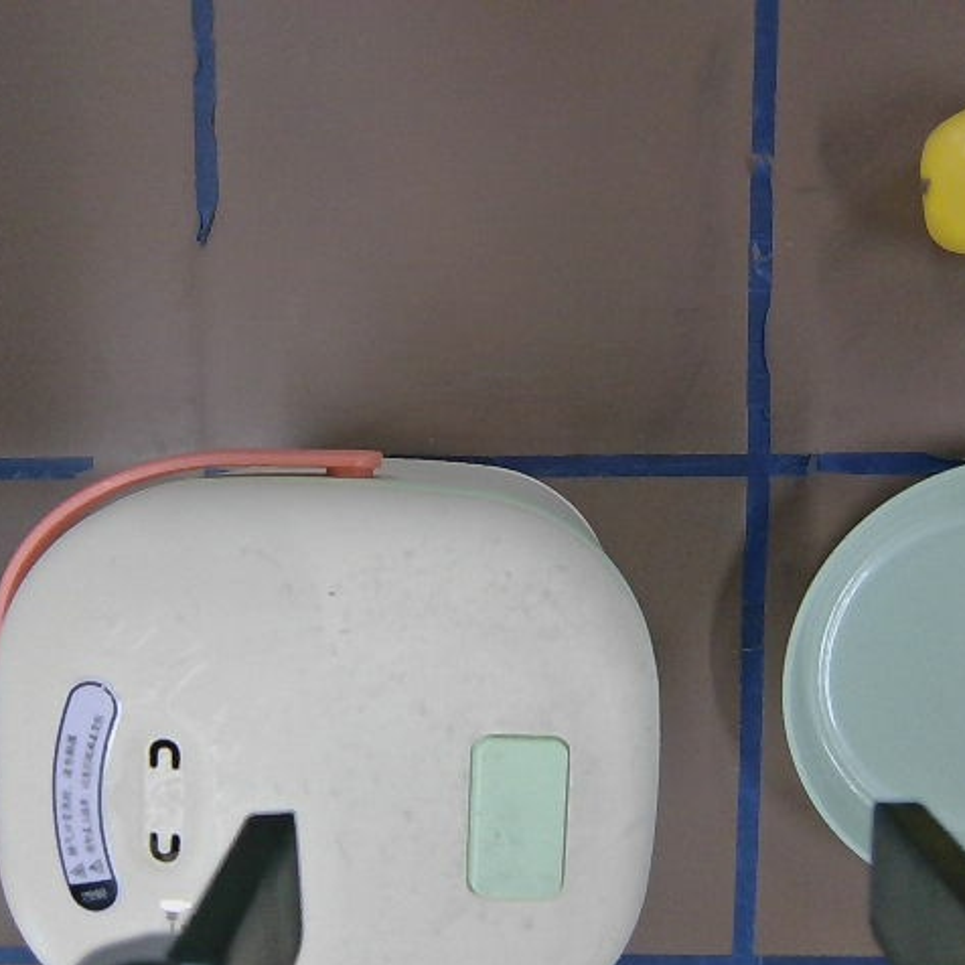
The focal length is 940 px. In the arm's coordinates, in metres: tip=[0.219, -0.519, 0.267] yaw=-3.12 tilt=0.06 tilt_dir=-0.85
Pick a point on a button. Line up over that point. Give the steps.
Button: pixel (520, 771)
Going straight down, the gripper lands at: (569, 693)
Offset right in the picture ≈ -0.013 m
Offset up in the picture ≈ -0.021 m
Picture right, in the arm's axes = (cos(yaw), sin(yaw)) = (cos(-3.12), sin(-3.12)) = (-1.000, -0.022)
Picture up, in the arm's axes = (-sin(yaw), cos(yaw)) = (0.022, -1.000)
Move = offset right × picture right + offset up × picture up = -0.013 × (-1.000, -0.022) + (-0.021) × (0.022, -1.000) = (0.013, 0.021) m
Goal = tip + move = (0.219, -0.519) + (0.013, 0.021) = (0.232, -0.498) m
Distance to move = √(0.013² + 0.021²) = 0.025 m
Lined up already (within 0.02 m)? 0.025 ≥ 0.02, so no
